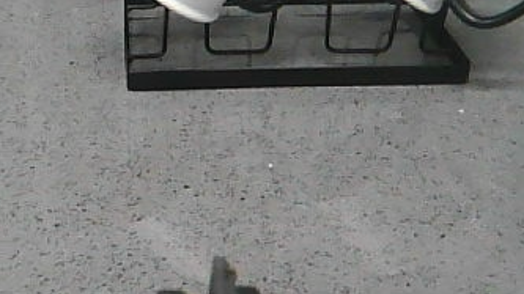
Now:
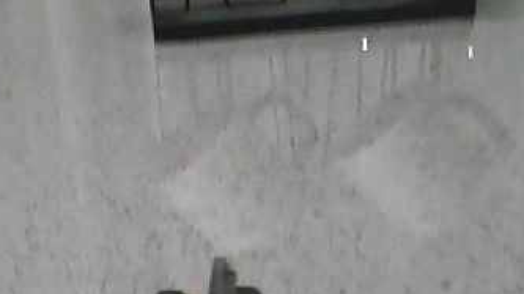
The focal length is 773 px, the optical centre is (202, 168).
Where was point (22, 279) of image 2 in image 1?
out of view
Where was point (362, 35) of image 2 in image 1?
[348, 102]
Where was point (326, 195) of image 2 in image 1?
out of view
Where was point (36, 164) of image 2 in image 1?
out of view
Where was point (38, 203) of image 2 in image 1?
out of view
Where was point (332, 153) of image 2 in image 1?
out of view
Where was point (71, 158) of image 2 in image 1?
out of view
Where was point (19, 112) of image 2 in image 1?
out of view
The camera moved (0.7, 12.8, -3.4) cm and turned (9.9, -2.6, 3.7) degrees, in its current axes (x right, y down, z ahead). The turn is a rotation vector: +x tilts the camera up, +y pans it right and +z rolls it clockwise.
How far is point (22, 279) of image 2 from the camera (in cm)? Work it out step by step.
Same point in image 1: out of view, so can't triangulate
Depth by eye ≈ 28.3 cm
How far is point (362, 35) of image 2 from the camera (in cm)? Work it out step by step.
Same point in image 1: (348, 102)
Lens distortion: small
With the camera's turn undone = (348, 102) rotated by (-9.9, 2.6, -3.7) degrees = (384, 225)
Disparity in y = 225 - 35 = 190 px
Pixels from centre = 225 - 168 = 57 px
Depth = (focal length * move down - pixels from centre * move ahead) / disparity = (773 * 12.8 - 57 * (-3.4)) / 190 = (9894.4 - (-193.8)) / 190 = 10088.2 / 190 = 53.1 cm
